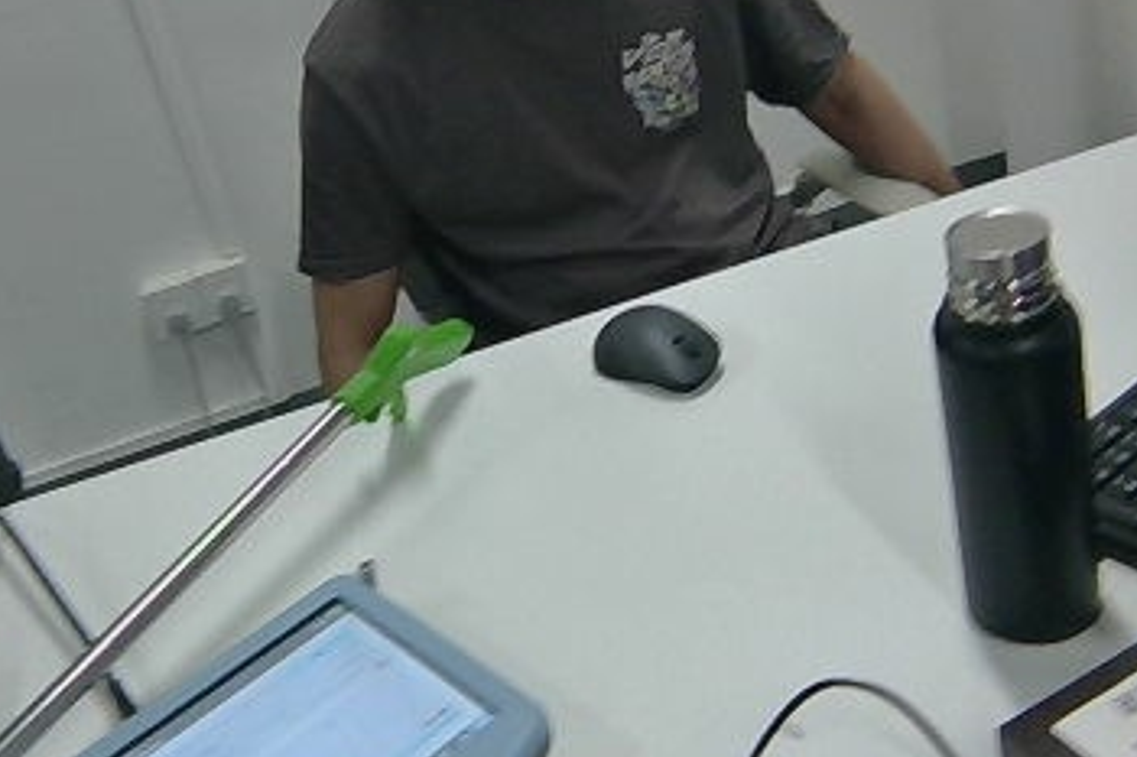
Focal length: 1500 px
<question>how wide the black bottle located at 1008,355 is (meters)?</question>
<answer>Side to side, the width of the black bottle located at 1008,355 is about 0.070 meters.</answer>
